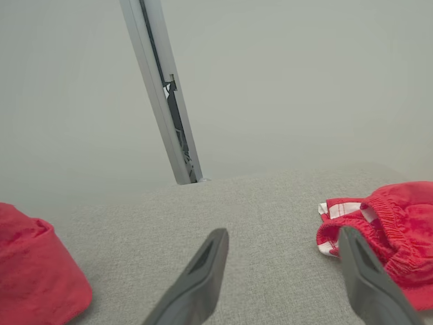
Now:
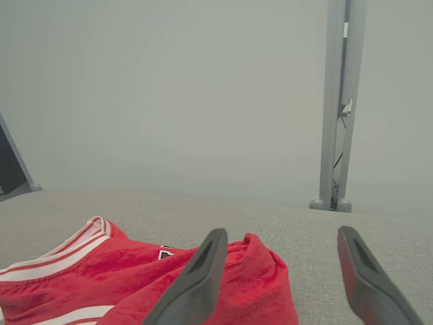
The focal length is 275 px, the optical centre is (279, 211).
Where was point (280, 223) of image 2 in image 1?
[103, 208]
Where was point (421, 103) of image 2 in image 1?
[240, 71]
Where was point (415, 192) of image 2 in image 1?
[264, 156]
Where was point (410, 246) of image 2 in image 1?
[234, 195]
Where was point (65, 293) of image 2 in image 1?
out of view
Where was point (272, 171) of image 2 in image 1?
[114, 167]
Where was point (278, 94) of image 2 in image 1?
[91, 80]
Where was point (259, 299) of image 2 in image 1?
[12, 272]
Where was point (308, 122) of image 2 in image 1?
[136, 106]
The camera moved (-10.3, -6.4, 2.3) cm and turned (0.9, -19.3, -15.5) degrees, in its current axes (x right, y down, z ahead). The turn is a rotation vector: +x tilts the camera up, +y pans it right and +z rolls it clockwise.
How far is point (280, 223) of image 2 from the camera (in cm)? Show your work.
Same point in image 1: (103, 208)
Lens distortion: small
Corrected for the turn = (103, 208) rotated by (-0.9, 19.3, 15.5) degrees = (218, 183)
Shift in x = 218 − 280 = -62 px
Pixels from centre = 218 − 279 = -61 px
Depth = (focal length × move right − pixels from centre × move ahead) ÷ shift = (275 × (-10.3) − (-61) × 2.3) ÷ (-62) = (-2832.5 − (-140.3)) ÷ (-62) = -2692.2 ÷ (-62) = 43.4 cm
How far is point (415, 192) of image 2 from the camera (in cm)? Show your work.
Same point in image 1: (264, 156)
Lens distortion: small
Corrected for the turn = (264, 156) rotated by (-0.9, 19.3, 15.5) degrees = (373, 169)
Shift in x = 373 − 415 = -42 px
Pixels from centre = 373 − 279 = 94 px
Depth = (focal length × move right − pixels from centre × move ahead) ÷ shift = (275 × (-10.3) − 94 × 2.3) ÷ (-42) = (-2832.5 − 216.2) ÷ (-42) = -3048.7 ÷ (-42) = 72.6 cm
